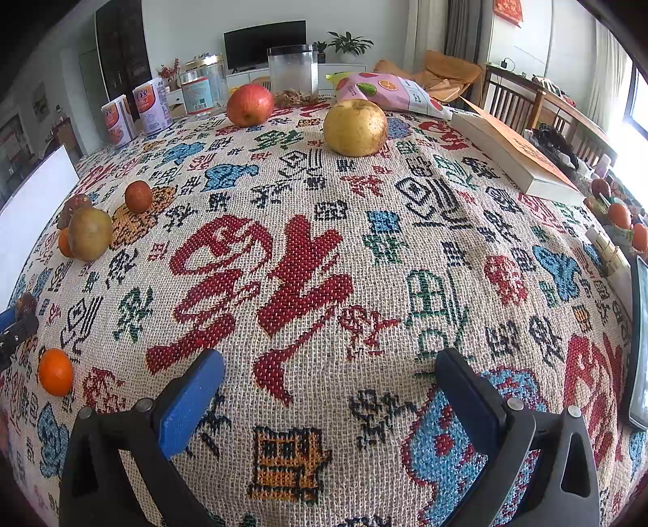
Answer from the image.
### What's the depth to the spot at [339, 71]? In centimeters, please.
188.6 cm

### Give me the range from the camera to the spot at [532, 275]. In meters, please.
0.138 m

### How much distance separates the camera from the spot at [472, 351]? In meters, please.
0.110 m

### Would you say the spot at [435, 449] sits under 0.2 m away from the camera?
yep

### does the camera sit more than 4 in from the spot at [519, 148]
yep

